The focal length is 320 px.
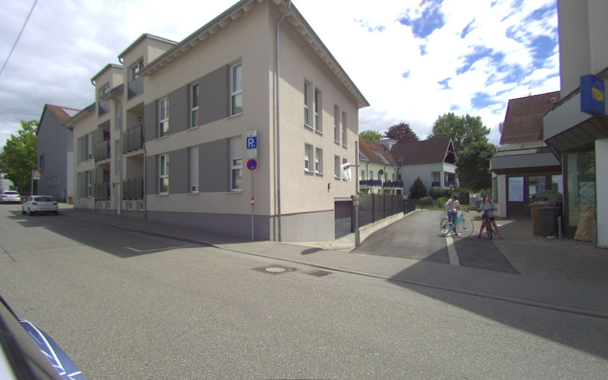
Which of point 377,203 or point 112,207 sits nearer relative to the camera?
point 377,203

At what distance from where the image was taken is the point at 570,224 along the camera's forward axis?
9193 millimetres

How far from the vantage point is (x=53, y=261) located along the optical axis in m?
7.48

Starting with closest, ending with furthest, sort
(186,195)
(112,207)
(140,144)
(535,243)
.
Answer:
(535,243), (186,195), (140,144), (112,207)

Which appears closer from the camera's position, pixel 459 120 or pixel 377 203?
pixel 377 203

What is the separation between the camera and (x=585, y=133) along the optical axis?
7.82 meters

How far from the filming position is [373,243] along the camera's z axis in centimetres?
945

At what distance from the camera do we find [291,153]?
492 inches

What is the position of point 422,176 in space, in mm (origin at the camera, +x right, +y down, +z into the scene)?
(20542, -1973, 52530)

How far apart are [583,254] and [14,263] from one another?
12685 millimetres

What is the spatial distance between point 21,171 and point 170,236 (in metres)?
60.5

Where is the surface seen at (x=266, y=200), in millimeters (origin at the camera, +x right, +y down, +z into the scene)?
(-1124, 380, 10948)

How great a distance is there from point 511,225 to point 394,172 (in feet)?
137

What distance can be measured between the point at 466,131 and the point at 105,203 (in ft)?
216

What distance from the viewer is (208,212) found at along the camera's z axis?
1338cm

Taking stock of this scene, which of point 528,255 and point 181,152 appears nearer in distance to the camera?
point 528,255

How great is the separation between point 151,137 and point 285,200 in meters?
9.83

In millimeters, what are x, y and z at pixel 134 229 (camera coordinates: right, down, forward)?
(-7564, 1789, 14487)

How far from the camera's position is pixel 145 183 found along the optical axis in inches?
813

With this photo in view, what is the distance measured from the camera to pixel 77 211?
2630cm

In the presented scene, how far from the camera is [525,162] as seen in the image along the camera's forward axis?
59.5 ft

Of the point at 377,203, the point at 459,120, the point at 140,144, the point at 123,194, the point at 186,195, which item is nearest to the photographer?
the point at 377,203

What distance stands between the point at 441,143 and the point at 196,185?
161ft
